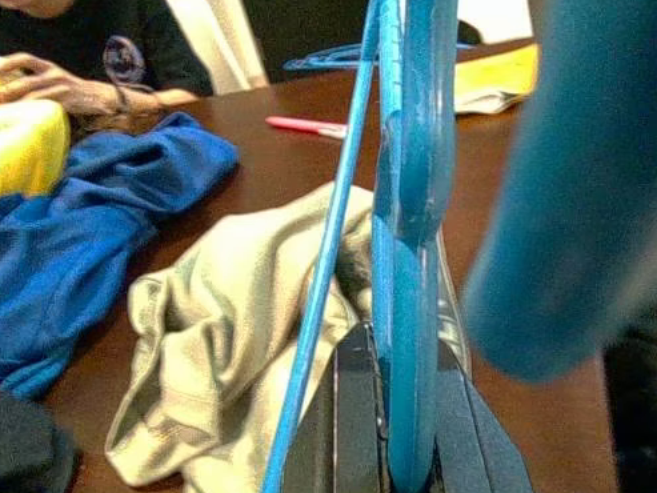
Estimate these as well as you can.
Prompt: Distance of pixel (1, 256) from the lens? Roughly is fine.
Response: 0.33 m

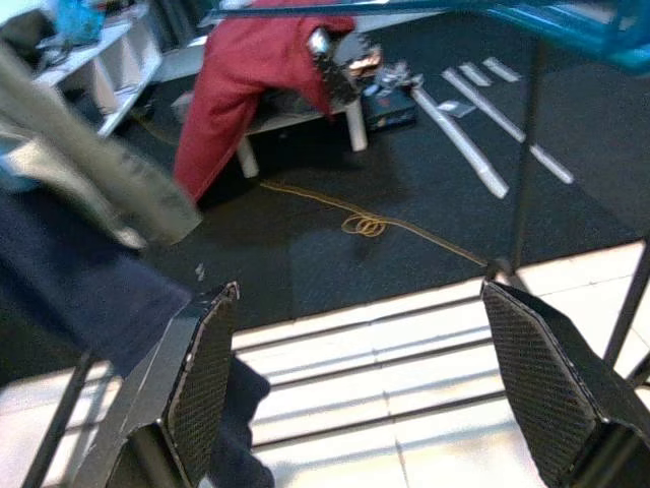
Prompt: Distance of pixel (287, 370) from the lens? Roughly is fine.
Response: 0.94 m

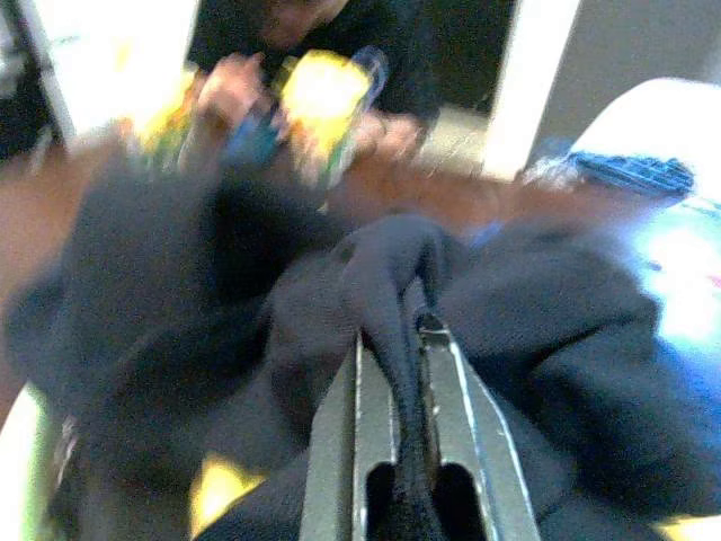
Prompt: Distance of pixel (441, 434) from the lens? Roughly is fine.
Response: 0.07 m

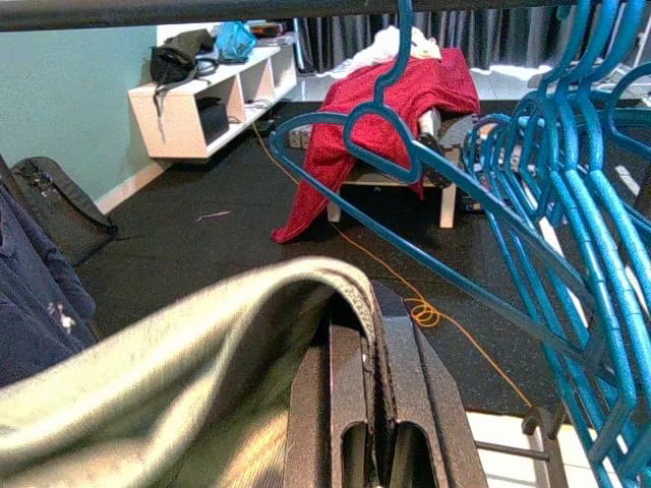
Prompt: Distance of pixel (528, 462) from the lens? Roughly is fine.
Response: 0.89 m

